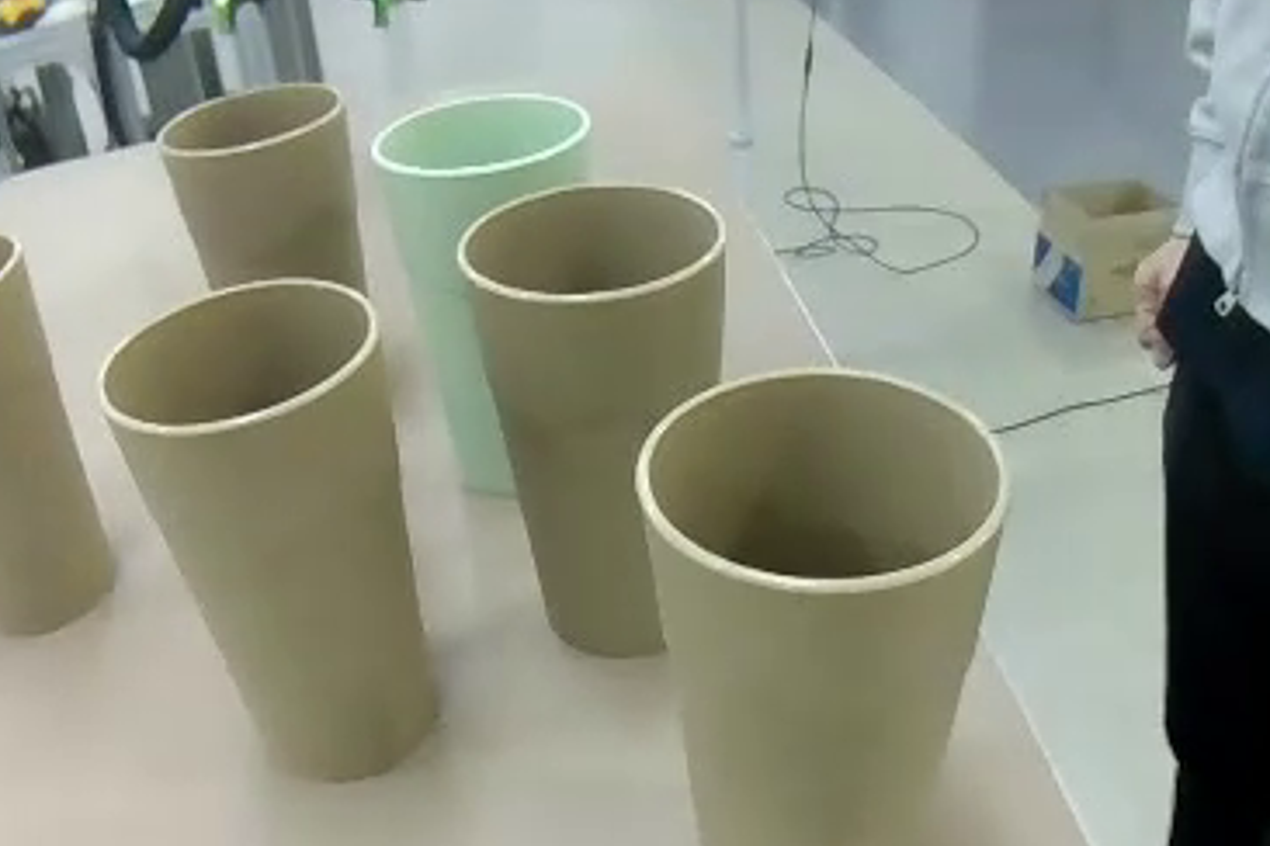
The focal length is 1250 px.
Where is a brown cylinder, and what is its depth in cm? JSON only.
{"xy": [588, 310], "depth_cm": 36.4}
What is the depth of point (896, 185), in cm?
301.2
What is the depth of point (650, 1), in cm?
466.9
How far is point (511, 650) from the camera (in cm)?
48.0
